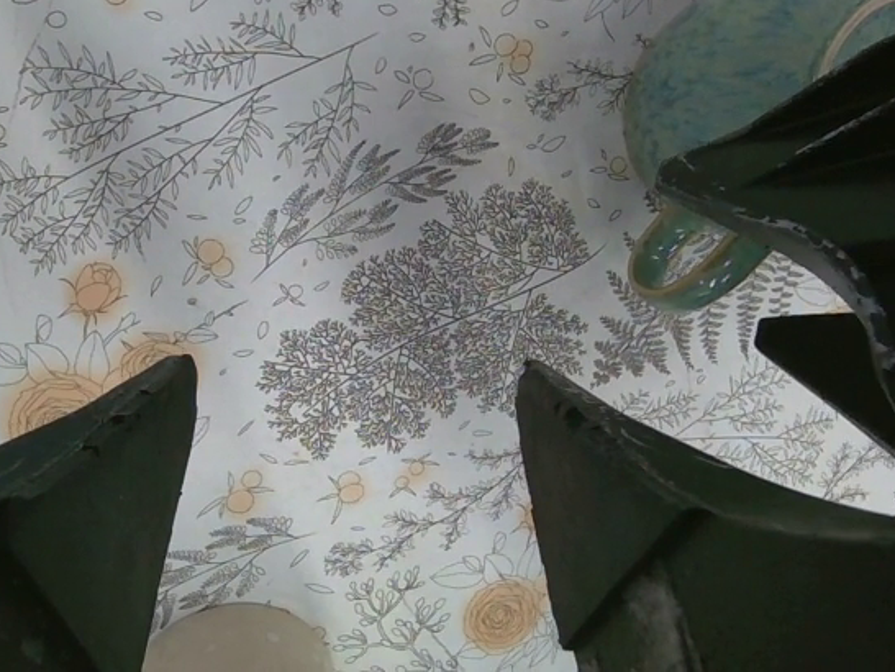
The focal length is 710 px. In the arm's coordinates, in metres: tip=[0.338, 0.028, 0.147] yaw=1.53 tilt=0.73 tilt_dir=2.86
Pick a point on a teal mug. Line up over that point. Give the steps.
Teal mug: pixel (825, 0)
Spot straight below the gripper: (283, 278)
Gap right in the image ≈ 0.161 m
Gap up in the image ≈ 0.096 m
Image right, in the arm's axes = (cos(yaw), sin(yaw)) = (cos(1.53), sin(1.53)) = (0.041, 0.999)
Image up, in the arm's axes = (-sin(yaw), cos(yaw)) = (-0.999, 0.041)
Move = gap right × image right + gap up × image up = 0.161 × (0.041, 0.999) + 0.096 × (-0.999, 0.041) = (-0.089, 0.165) m
Goal = tip + move = (0.338, 0.028) + (-0.089, 0.165) = (0.249, 0.193) m
Length of the move = √((-0.089)² + 0.165²) = 0.187 m
Lined up already (within 0.02 m)? 0.187 ≥ 0.02, so no
